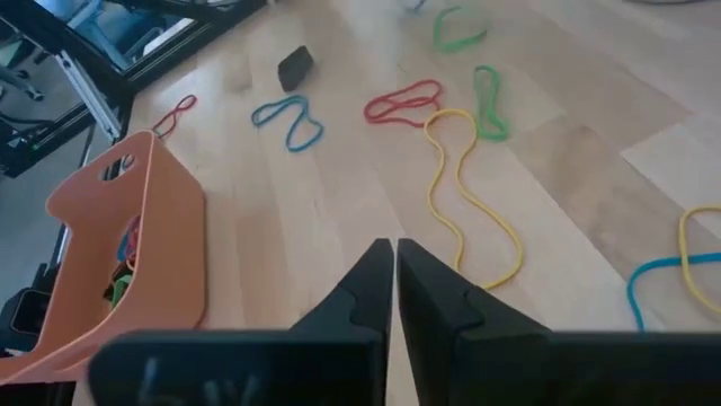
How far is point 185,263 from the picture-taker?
11.68 inches

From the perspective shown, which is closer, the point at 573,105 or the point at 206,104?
the point at 573,105

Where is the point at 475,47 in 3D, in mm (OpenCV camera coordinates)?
(105, -140, 328)

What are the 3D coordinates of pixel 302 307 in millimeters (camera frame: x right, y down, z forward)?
(-40, 74, 263)

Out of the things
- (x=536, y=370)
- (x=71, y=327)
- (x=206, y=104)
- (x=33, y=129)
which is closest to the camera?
(x=536, y=370)

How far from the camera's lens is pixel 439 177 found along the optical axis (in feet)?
0.89

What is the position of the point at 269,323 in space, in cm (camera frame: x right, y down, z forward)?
(-6.5, 8.7, 26.8)

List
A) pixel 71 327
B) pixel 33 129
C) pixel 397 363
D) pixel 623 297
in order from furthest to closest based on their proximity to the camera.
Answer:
pixel 33 129 → pixel 71 327 → pixel 397 363 → pixel 623 297

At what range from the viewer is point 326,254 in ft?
0.92

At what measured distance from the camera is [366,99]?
356 millimetres

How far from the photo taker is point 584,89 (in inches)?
10.14

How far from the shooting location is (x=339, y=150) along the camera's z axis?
1.096 ft

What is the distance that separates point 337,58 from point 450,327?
40.3 centimetres

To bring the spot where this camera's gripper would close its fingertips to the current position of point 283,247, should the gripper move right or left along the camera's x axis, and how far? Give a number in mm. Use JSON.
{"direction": "left", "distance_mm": 72}

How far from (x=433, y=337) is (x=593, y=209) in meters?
0.18

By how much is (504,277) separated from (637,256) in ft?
0.22

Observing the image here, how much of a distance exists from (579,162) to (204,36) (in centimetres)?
60.4

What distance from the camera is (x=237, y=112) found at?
0.45 meters

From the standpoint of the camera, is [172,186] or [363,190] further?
[172,186]

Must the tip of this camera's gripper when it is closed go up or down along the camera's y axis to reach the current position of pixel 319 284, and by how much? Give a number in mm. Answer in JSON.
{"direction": "down", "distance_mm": 40}

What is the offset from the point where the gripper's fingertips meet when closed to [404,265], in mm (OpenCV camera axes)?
(1, -3, -16)

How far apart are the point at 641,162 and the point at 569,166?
37mm

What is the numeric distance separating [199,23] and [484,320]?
703mm

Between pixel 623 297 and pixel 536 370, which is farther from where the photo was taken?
pixel 623 297

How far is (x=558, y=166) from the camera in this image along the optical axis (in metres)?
0.24

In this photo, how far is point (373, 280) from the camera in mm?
80

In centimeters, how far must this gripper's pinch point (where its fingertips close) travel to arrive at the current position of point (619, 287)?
14.8
